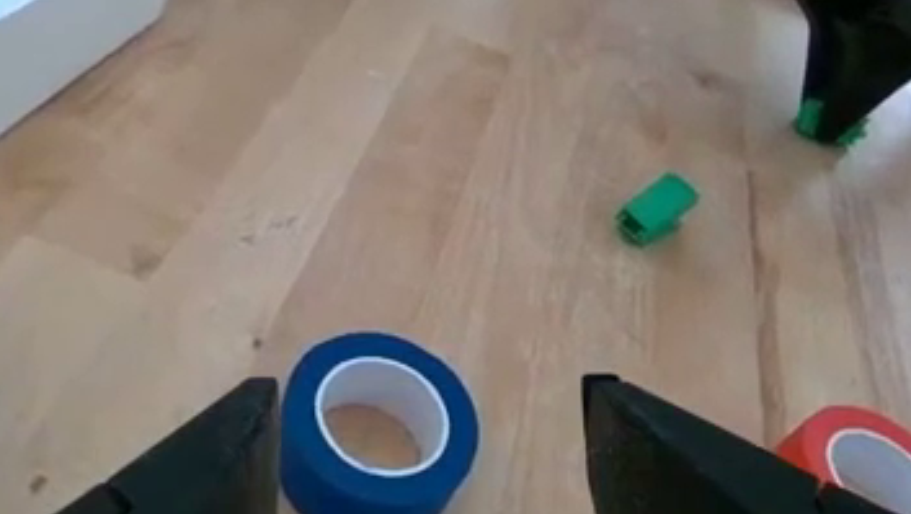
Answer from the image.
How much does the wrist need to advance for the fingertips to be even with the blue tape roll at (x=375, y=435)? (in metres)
0.139 m
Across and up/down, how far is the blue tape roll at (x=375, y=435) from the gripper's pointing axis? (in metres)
0.002 m left, then 0.091 m down
